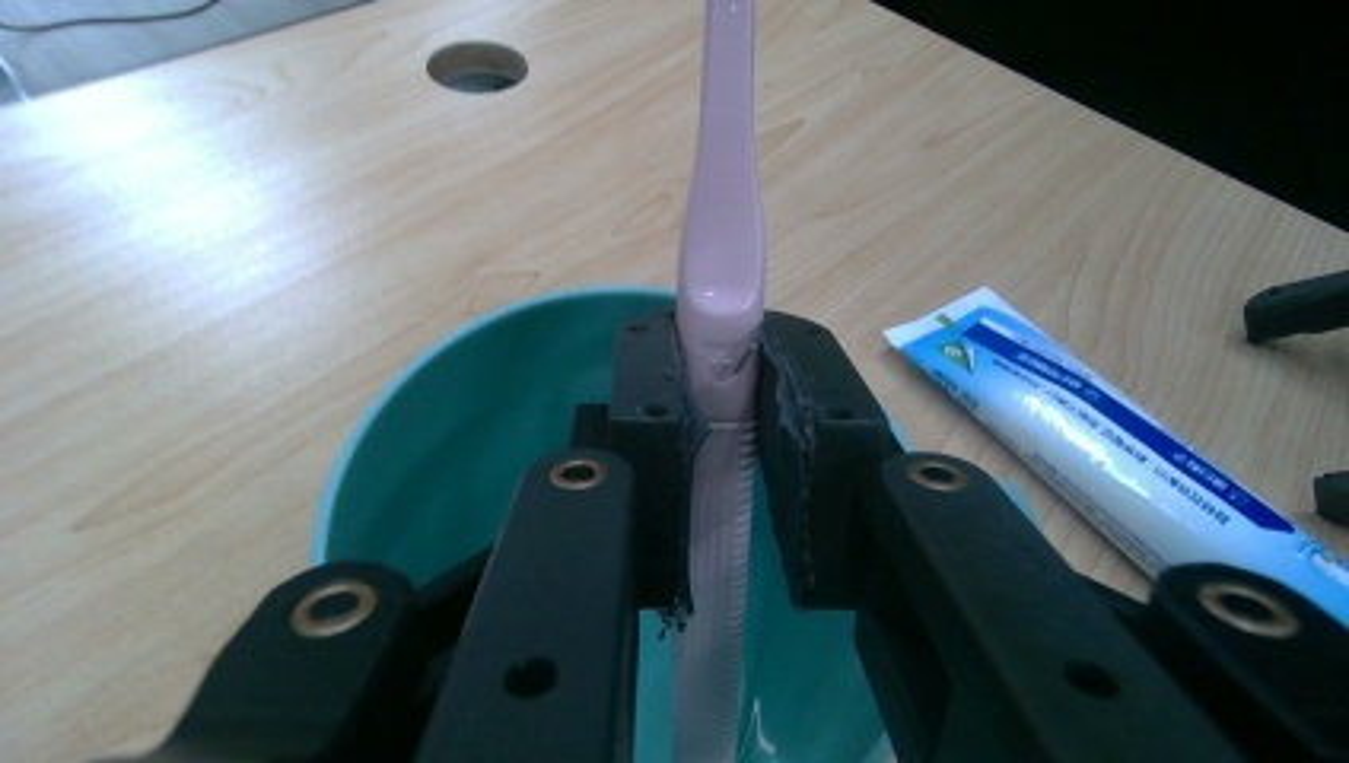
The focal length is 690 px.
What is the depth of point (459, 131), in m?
0.31
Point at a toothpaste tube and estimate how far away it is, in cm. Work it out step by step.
Position in the image: (1150, 491)
Edges: (1086, 517), (1158, 424)
Size in pixels = sqrt((1158 - 1086)^2 + (517 - 424)^2) = 118 px
True size: about 3.7 cm
Depth = focal length * true size / size in pixels = 690 * 3.7 / 118 = 21.6 cm
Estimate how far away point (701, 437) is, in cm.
9.8
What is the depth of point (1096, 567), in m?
0.21
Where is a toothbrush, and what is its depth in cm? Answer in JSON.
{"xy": [717, 309], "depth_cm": 9.1}
